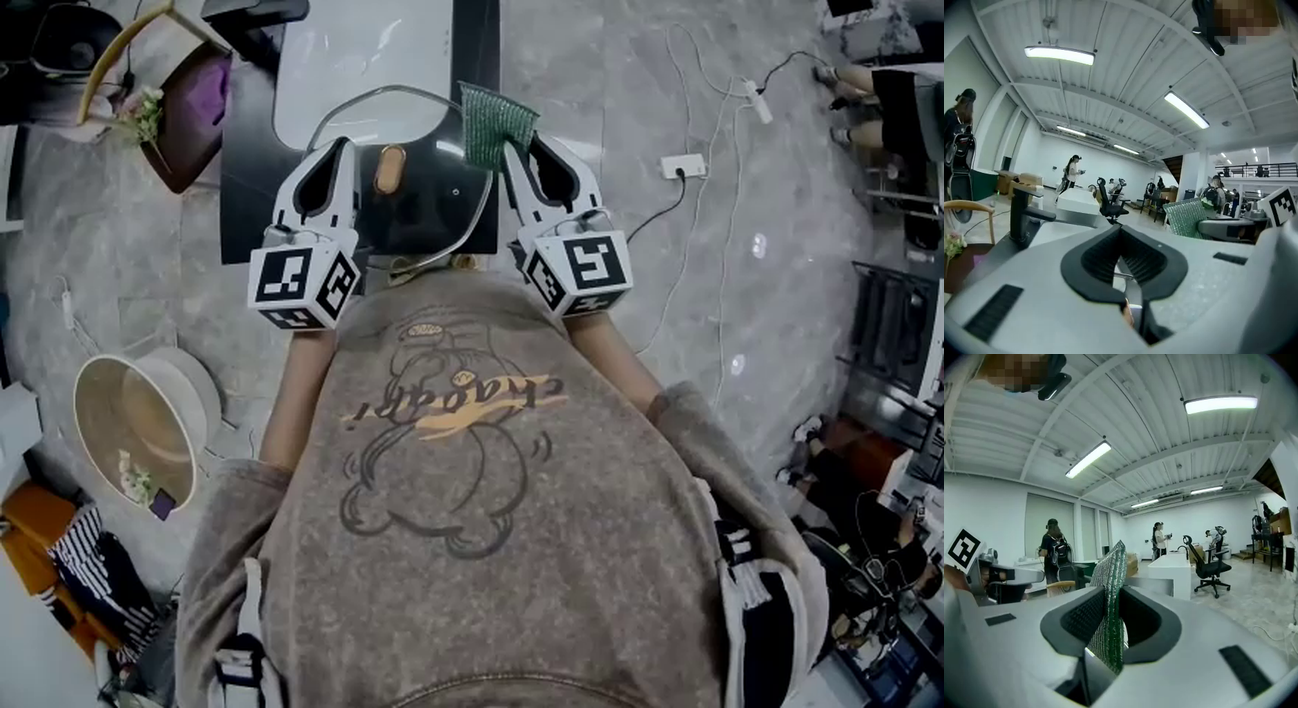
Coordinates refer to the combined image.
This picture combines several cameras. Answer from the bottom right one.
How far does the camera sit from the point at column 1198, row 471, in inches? 103.5 in, roughly.
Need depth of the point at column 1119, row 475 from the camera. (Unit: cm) 252.3 cm or so.
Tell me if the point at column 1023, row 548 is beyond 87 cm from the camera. Yes.
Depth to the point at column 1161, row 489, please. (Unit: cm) Looks like 366.5 cm.
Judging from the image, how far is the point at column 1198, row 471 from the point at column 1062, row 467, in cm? My estimate is 384.0 cm.
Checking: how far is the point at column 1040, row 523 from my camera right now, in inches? Somewhere near 94.9 in.
